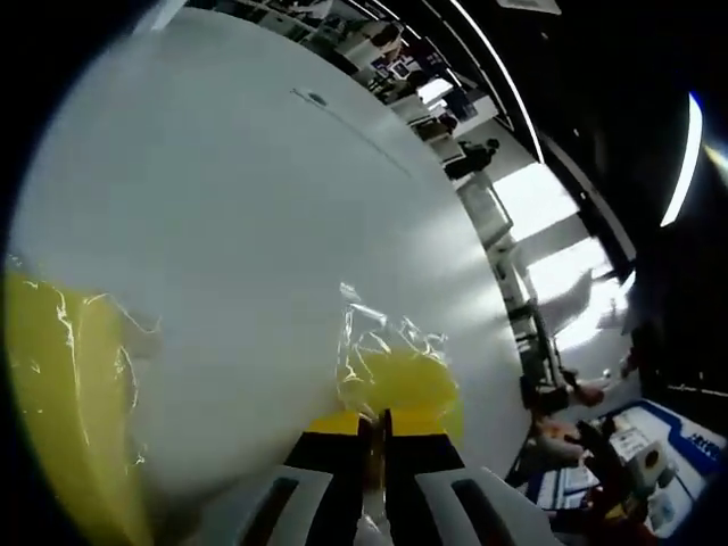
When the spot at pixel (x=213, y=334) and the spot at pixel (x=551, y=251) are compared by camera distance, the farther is the spot at pixel (x=551, y=251).
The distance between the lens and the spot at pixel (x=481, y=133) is 433.8 centimetres.
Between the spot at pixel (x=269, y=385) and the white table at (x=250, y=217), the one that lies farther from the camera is the white table at (x=250, y=217).
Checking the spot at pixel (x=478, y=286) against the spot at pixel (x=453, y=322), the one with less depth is the spot at pixel (x=453, y=322).
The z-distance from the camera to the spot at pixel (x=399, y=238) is 25.3 centimetres.
